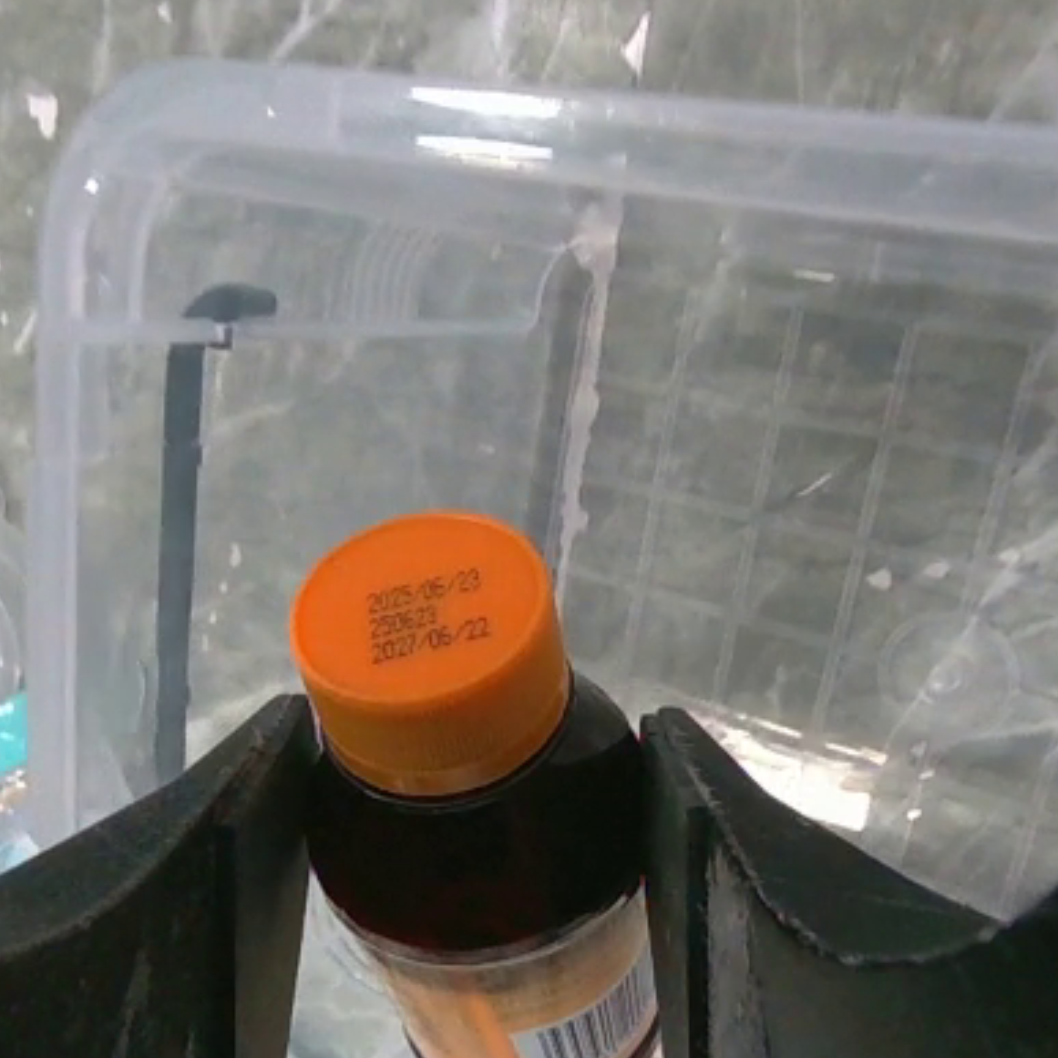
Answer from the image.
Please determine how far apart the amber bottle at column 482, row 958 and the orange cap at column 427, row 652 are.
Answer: ~3.9 centimeters
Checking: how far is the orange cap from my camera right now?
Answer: ~10.9 centimeters
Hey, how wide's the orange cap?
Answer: ~2.6 centimeters
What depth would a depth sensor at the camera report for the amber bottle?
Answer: ~12.4 centimeters
